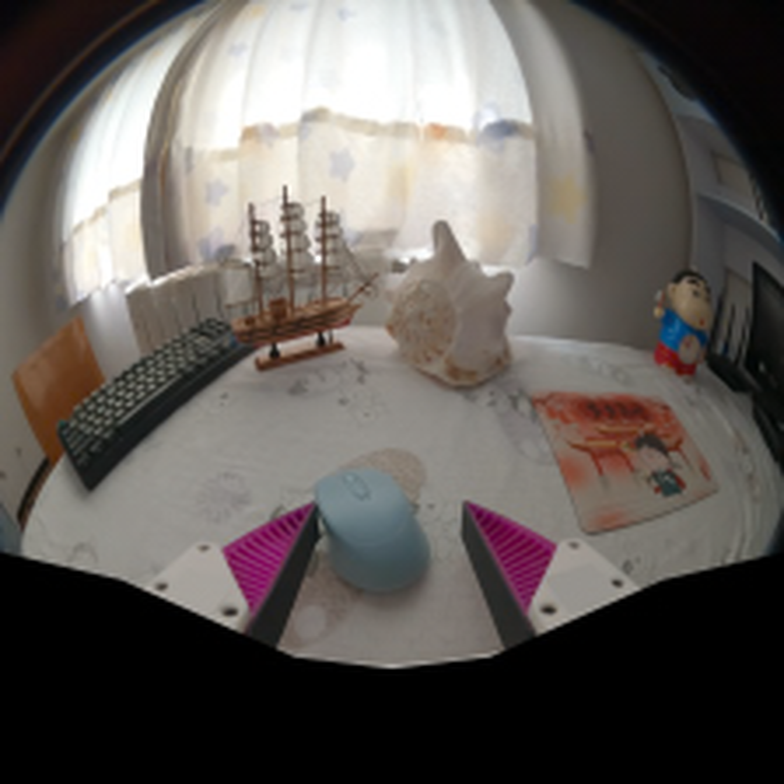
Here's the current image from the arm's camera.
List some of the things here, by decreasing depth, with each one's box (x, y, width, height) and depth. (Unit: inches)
wooden model sailing ship: [231, 189, 143, 182], 15.4 in
white conch shell: [385, 220, 129, 165], 13.7 in
red mouse pad: [532, 392, 186, 140], 9.6 in
light blue computer mouse: [315, 469, 115, 123], 6.2 in

